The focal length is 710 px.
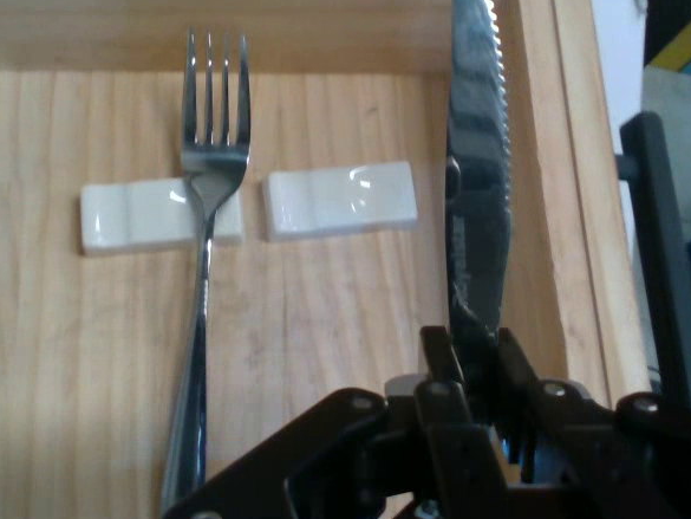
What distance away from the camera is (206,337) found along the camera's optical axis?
34.4cm

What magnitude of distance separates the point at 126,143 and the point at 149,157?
13mm

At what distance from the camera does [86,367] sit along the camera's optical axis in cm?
33.5

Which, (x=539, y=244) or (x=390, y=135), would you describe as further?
(x=390, y=135)

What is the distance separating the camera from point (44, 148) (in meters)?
0.355

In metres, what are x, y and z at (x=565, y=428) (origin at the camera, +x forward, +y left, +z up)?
(0.123, -0.037, -0.029)

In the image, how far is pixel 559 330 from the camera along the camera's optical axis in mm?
278

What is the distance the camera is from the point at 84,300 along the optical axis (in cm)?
34.1

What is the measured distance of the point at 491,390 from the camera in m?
0.170

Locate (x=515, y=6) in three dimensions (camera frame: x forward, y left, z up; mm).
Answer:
(309, -73, 109)

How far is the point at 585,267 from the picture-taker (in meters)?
0.281

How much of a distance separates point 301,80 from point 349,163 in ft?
0.172

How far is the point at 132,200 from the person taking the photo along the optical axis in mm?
338

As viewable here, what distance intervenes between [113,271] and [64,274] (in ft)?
0.075

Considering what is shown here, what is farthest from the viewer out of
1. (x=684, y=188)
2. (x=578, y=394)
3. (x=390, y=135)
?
(x=684, y=188)

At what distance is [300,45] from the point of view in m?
0.354

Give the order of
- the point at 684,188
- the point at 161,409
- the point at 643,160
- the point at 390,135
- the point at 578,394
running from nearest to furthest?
the point at 578,394 → the point at 161,409 → the point at 390,135 → the point at 643,160 → the point at 684,188

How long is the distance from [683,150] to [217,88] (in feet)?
3.438

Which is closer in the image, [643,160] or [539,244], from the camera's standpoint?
[539,244]

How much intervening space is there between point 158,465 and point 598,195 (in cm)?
22.5

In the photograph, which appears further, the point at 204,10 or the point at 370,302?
the point at 370,302

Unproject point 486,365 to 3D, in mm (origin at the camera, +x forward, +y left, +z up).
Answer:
(172, -34, -25)

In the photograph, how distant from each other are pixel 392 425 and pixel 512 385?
2.8 centimetres
